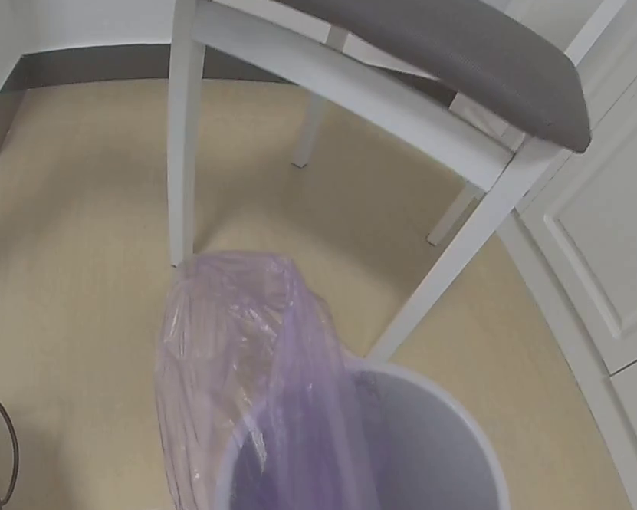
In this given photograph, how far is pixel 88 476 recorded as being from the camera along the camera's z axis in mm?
388

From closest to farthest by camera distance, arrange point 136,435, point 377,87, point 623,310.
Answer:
1. point 377,87
2. point 136,435
3. point 623,310

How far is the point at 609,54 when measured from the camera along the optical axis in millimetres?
623

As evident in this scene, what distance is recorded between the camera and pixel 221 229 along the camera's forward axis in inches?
27.74

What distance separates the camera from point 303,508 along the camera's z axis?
199mm

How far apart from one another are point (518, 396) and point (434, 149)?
508mm

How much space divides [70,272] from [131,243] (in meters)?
0.11

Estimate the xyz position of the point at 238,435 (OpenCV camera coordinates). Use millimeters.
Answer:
(-55, 114, 239)

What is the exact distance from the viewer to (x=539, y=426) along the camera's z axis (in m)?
0.58

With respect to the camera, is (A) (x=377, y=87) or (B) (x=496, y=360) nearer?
(A) (x=377, y=87)

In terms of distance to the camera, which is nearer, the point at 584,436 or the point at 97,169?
the point at 584,436

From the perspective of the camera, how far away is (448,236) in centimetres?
85.9

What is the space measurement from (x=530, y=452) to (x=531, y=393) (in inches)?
4.72

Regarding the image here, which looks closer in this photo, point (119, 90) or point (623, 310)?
point (623, 310)

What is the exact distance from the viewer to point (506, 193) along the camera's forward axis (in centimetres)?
32.0

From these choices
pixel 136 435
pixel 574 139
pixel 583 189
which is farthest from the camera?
pixel 583 189

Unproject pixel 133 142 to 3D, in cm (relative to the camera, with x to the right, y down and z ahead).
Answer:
(-37.9, -24.7, 82.0)

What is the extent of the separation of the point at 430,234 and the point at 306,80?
53.5 centimetres

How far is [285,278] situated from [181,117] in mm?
282

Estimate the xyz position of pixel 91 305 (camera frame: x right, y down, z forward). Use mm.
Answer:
(-331, 56, 546)

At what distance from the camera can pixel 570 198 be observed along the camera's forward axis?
717mm

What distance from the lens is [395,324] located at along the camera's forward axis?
0.47 metres

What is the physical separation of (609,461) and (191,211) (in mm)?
856
